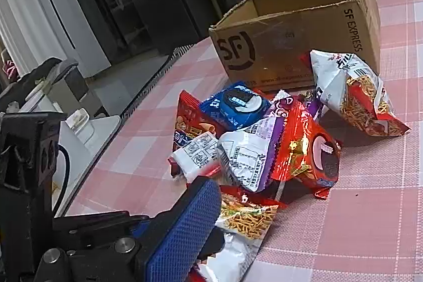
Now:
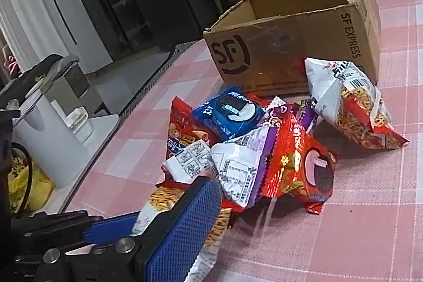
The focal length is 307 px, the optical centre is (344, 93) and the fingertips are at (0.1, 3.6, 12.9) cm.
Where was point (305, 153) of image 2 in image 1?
[312, 138]
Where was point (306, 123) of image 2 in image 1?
[312, 111]
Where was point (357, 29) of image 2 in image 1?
[359, 23]
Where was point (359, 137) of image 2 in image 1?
[363, 124]
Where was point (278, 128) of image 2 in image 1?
[285, 118]
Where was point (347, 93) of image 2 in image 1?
[352, 81]
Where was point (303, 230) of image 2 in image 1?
[310, 215]
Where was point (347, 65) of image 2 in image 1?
[350, 56]
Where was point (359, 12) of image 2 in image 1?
[361, 8]
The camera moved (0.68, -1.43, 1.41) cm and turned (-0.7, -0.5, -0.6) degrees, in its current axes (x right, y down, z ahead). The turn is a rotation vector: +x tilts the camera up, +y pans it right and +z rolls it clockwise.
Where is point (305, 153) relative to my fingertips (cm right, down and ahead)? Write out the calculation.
In image 1: (312, 138)
Lens distortion: small
With the camera's turn undone = (312, 138) rotated by (0.7, 0.5, 0.6) degrees = (314, 134)
Parallax in y = 134 - 153 = -19 px
Pixels from centre = 134 - 93 = 41 px
Depth = (focal length * move down - pixels from centre * move ahead) / parallax = (307 * (-1.43) - 41 * 1.41) / (-19) = (-439.01 - 57.81) / (-19) = -496.82 / (-19) = 26.1 cm
Right of the camera = (x - centre x) * depth / focal length = (305 - 344) * 26.1 / 307 = -3.3 cm
Down from the camera = (y - centre y) * depth / focal length = (153 - 93) * 26.1 / 307 = 5.1 cm
Offset = (right, down, depth) - fingertips = (-3.3, 5.1, 26.1) - (0.1, 3.6, 12.9) = (-3.4, 1.5, 13.2) cm
Between the fingers? no
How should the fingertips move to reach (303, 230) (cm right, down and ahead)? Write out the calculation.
In image 1: (310, 215)
Lens distortion: too large to triangulate
Estimated depth ~ 26.0 cm
Right of the camera ~ -3.9 cm
Down from the camera ~ 12.6 cm
Offset = (right, down, depth) - fingertips = (-3.9, 12.6, 26.0) - (0.1, 3.6, 12.9) = (-4.0, 9.0, 13.1) cm
Between the fingers? no
